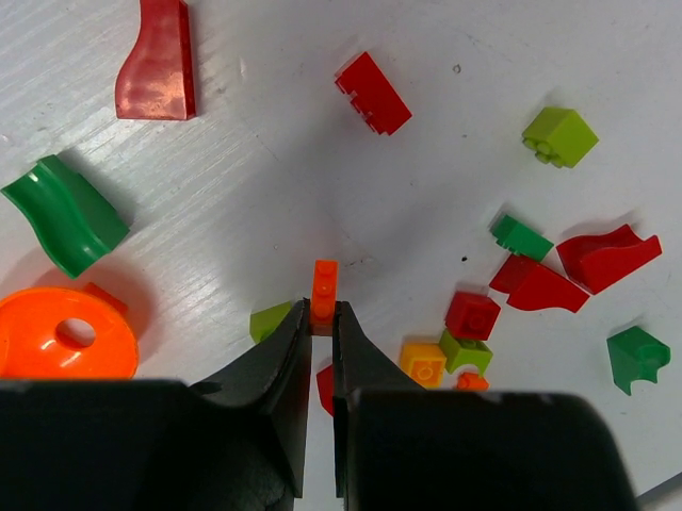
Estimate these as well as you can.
Q: So how far away from us is the small orange brick at (324, 285) in this picture (meters)? Tell me briefly.
A: About 0.14 metres.
Q: Can you see whether the surface at (662, 428) or the surface at (158, 272) is farther from the camera? Answer in a sentence.
A: My answer is the surface at (662, 428).
Q: Looking at this photo, what's the depth of the surface at (509, 133) (meters)? Tell me briefly.
A: Somewhere near 0.15 metres.
